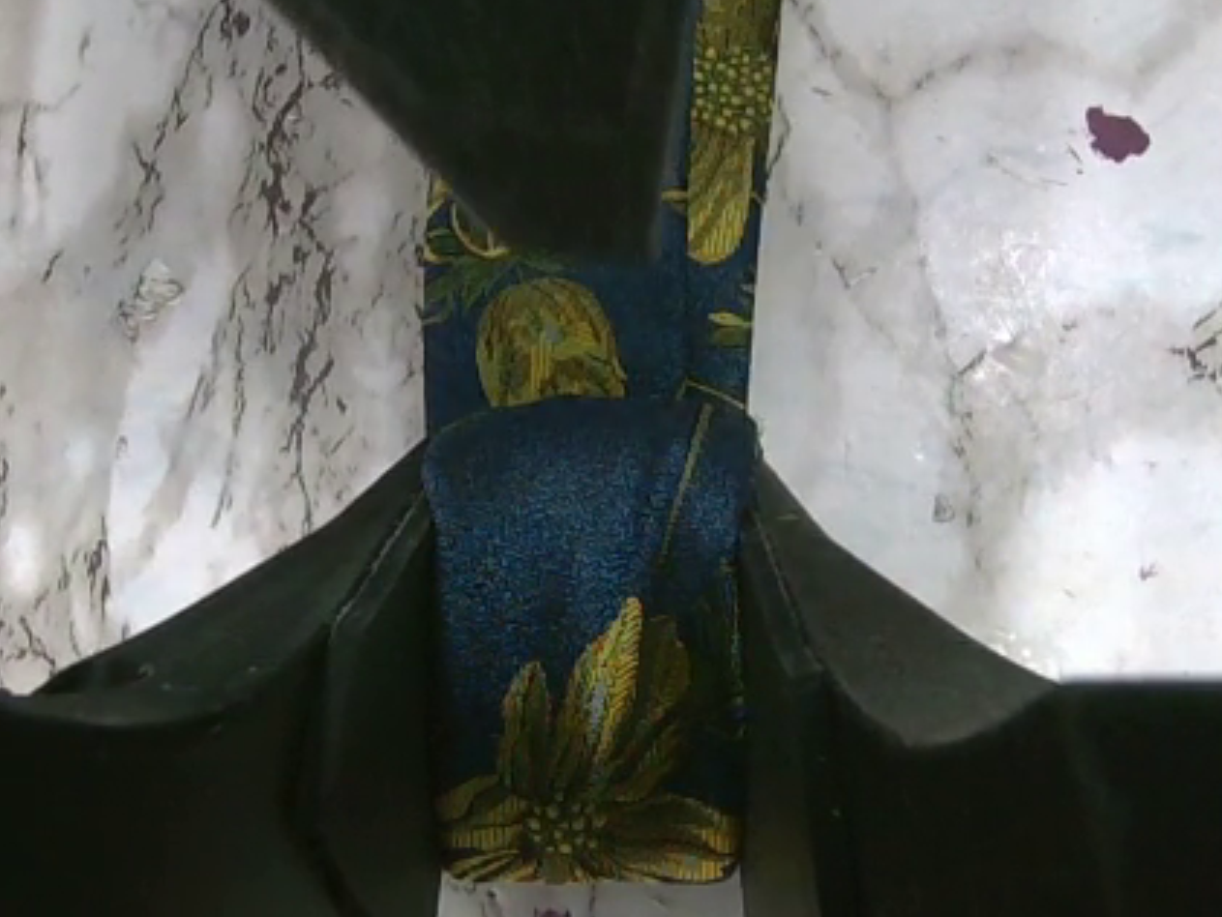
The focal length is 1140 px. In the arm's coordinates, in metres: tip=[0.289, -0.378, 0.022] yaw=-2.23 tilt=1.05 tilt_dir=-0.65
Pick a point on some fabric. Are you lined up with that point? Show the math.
Fabric: pixel (590, 451)
Spot straight below the gripper: (597, 476)
Offset right in the image ≈ 0.001 m
Offset up in the image ≈ 0.001 m
Image right, in the arm's axes = (cos(yaw), sin(yaw)) = (cos(-2.23), sin(-2.23)) = (-0.612, -0.790)
Image up, in the arm's axes = (-sin(yaw), cos(yaw)) = (0.790, -0.612)
Move = offset right × image right + offset up × image up = 0.001 × (-0.612, -0.790) + 0.001 × (0.790, -0.612) = (0.000, -0.001) m
Target = tip + move = (0.289, -0.378) + (0.000, -0.001) = (0.289, -0.379) m
Length of the move = √(0.000² + (-0.001)²) = 0.001 m
Lined up (within 0.02 m)? 0.001 < 0.02, so yes
